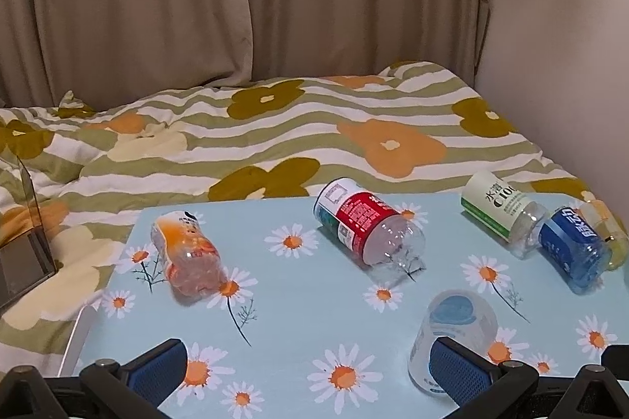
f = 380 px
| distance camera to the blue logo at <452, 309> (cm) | 28.2 |
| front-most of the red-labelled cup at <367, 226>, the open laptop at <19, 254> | red-labelled cup |
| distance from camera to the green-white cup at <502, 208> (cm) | 40.1 |
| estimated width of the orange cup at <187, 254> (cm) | 5.5 |
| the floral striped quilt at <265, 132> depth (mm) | 999 |
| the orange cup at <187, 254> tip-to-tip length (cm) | 9.6 |
